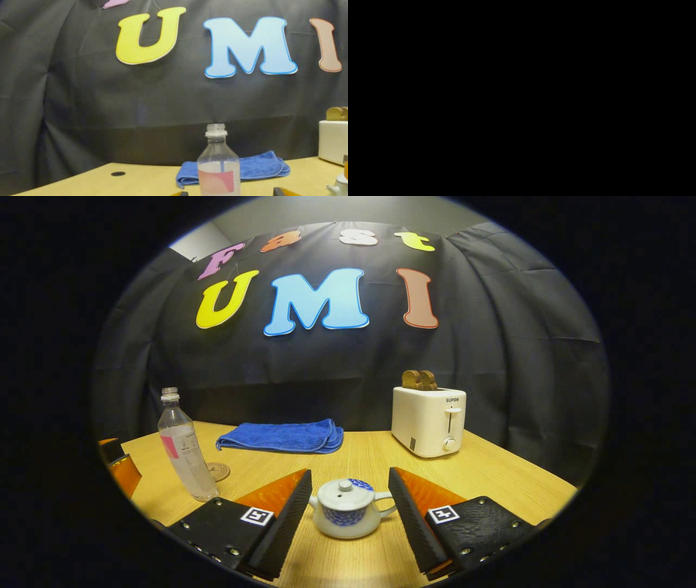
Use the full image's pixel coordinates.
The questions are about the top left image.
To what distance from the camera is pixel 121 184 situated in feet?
1.682

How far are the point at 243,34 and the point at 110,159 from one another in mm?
869

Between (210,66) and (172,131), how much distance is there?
321 mm

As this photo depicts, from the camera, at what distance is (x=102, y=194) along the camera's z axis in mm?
430

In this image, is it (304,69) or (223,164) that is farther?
(304,69)

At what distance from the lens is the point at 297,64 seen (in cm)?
59.3

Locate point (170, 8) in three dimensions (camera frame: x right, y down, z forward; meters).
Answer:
(-0.049, -0.487, 0.771)

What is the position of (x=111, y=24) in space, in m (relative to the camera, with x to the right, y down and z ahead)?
(-0.361, -0.443, 0.861)

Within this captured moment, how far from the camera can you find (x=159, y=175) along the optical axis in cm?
58.7

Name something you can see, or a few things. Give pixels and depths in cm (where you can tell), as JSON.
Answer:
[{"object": "teapot", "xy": [342, 194], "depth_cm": 15.5}, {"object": "clear uncapped water bottle", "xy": [219, 185]}]

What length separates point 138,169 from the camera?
68.6cm

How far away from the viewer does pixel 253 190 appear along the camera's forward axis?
0.370 m

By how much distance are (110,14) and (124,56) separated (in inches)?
14.74

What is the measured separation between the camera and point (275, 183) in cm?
38.1

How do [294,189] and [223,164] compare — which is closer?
[223,164]

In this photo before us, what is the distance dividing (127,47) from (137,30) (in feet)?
0.348

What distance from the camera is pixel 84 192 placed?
432 mm

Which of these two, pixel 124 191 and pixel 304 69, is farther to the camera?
pixel 304 69
